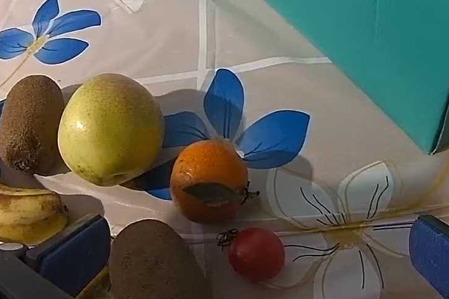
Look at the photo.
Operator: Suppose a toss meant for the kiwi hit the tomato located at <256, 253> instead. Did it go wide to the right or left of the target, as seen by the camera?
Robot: right
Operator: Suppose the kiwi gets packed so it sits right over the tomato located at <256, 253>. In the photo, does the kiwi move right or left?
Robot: right
